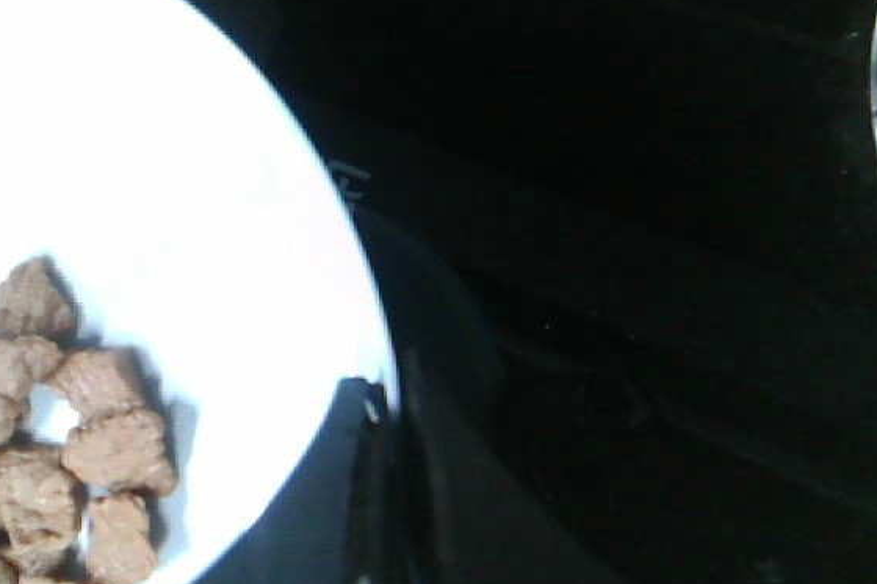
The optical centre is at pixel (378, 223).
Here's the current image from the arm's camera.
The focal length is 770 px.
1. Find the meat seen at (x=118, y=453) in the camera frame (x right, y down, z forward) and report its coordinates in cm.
[-4.6, 4.0, 13.6]
